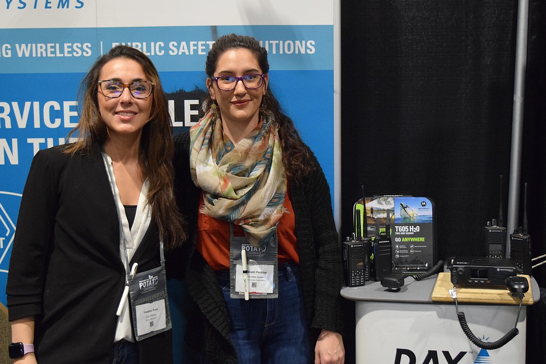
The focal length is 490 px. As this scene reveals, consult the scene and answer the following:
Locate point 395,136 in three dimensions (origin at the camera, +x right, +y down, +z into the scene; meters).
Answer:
(0.57, -0.21, 2.27)

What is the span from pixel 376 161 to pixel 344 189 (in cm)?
20

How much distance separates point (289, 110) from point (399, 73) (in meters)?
0.62

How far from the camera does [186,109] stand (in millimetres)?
2007

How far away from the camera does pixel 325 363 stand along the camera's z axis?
5.38ft

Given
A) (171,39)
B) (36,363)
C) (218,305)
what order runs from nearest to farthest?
1. (36,363)
2. (218,305)
3. (171,39)

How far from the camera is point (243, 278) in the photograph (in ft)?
5.21

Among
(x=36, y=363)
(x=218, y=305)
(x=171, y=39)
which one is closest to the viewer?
(x=36, y=363)

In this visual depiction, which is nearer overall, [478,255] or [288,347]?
[288,347]

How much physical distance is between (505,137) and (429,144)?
346mm

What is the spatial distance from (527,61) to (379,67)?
0.65 m

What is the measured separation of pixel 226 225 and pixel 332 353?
0.56m

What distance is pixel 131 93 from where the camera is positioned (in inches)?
56.5

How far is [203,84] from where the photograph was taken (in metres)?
2.01

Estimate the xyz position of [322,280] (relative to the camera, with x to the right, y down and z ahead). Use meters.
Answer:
(0.17, 0.34, 1.66)

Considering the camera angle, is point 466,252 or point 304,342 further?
point 466,252

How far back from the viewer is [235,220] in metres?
1.57

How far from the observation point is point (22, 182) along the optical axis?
2041 millimetres

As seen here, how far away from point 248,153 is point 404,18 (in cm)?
113

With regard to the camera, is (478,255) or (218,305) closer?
(218,305)

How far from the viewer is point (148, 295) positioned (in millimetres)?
1447

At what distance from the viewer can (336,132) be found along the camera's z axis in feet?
6.43

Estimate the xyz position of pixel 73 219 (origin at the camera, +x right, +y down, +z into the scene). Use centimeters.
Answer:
(-55, 10, 134)
